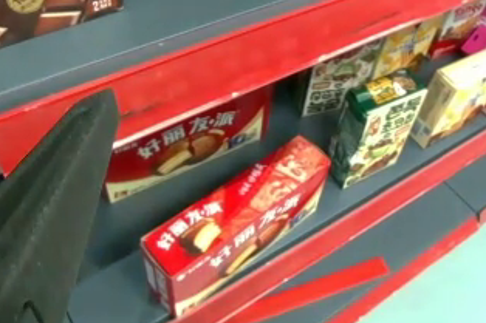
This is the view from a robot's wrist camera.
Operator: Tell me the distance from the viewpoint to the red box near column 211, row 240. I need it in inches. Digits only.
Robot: 19.4
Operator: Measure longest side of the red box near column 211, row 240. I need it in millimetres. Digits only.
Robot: 229
